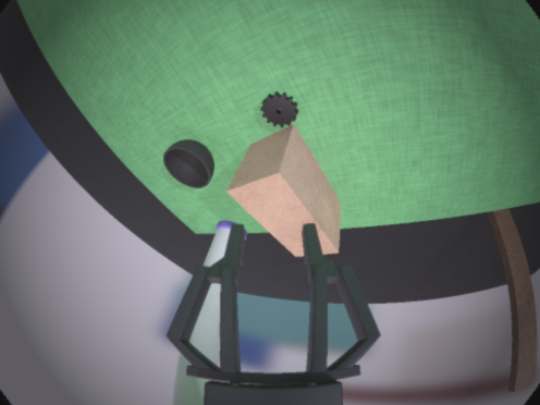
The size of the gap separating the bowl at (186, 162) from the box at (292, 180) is 2.3 inches.
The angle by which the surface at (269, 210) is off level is 0 deg.
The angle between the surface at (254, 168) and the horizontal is 90 deg.
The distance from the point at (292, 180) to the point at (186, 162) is 9.3 inches.
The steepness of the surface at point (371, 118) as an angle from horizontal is 0 deg.
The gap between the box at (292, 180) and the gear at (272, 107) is 0.2 inches.
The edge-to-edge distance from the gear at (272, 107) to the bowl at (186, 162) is 4.3 inches.
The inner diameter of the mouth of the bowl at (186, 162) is 3.5 inches.
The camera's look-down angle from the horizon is 37 deg.
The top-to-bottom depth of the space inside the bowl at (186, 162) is 1.9 inches.
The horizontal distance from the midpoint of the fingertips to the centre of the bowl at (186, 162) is 8.3 inches.
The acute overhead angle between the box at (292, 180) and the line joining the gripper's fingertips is 56 deg.
